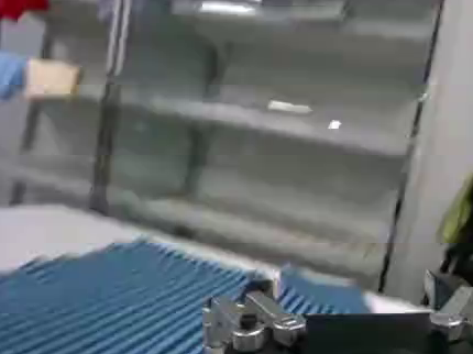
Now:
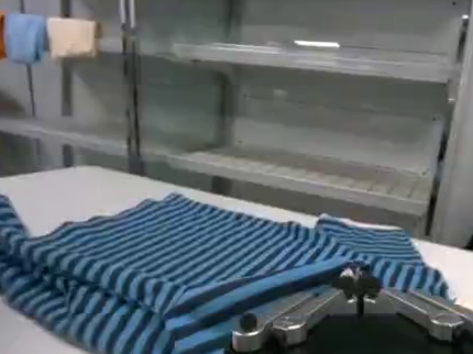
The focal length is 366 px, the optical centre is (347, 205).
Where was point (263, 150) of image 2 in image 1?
[228, 202]
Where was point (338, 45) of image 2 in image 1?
[308, 113]
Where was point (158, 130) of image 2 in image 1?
[125, 174]
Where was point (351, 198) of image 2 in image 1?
[311, 254]
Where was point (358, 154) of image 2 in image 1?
[319, 213]
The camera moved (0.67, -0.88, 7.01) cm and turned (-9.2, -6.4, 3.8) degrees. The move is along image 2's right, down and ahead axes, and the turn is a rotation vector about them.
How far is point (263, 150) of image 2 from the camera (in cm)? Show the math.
Same point in image 1: (228, 202)
Lens distortion: small
Without the rotation = (228, 202) rotated by (9.2, 6.4, -3.8) degrees = (269, 150)
Disparity in x = 269 - 263 = 6 px, too small to triangulate
Depth ≈ 150.9 cm
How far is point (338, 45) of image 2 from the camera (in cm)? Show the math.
Same point in image 1: (308, 113)
Lens distortion: small
Without the rotation = (308, 113) rotated by (9.2, 6.4, -3.8) degrees = (340, 50)
Disparity in y = 50 - 45 = 5 px, too small to triangulate
Depth ≈ 137.3 cm
